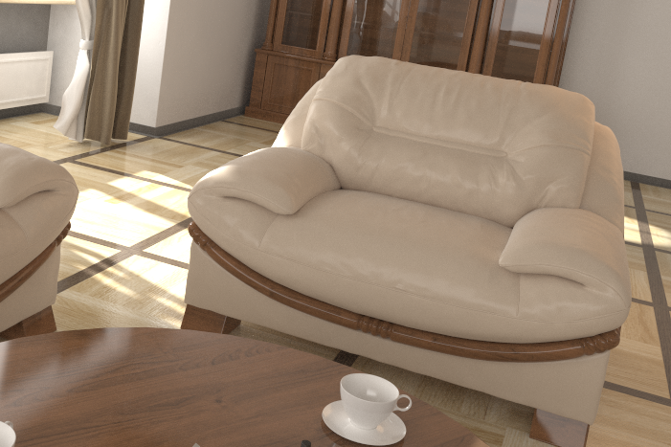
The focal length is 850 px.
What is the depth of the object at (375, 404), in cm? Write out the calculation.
Opposite edges: (341, 399), (411, 399)
Physical span ≈ 12.4 cm
Span in the image = 411 - 341 = 70 px
Distance from the camera = focal length × physical span / span in the image = 850 × 12.4 / 70 = 150.6 cm
